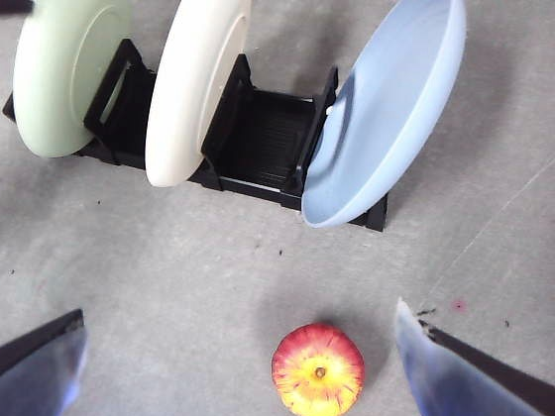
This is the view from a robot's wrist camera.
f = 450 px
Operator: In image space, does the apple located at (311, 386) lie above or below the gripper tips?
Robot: below
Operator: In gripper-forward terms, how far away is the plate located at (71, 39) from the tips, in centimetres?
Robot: 28.6 centimetres
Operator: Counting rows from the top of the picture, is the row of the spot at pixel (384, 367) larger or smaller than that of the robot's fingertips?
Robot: larger
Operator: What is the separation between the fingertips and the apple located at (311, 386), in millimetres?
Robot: 48 millimetres
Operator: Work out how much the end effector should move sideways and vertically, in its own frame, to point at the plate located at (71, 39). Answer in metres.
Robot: 0.141 metres to the left and 0.090 metres up
